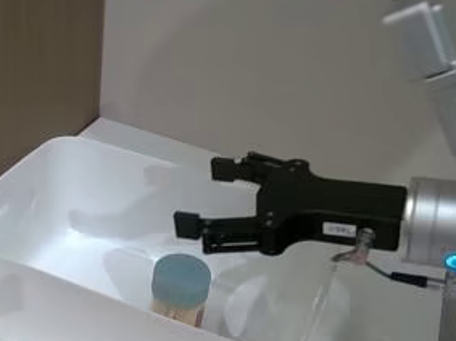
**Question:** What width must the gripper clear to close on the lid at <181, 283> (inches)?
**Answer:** 2.0 inches.

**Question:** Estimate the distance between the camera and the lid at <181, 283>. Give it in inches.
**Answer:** 21.1 inches.

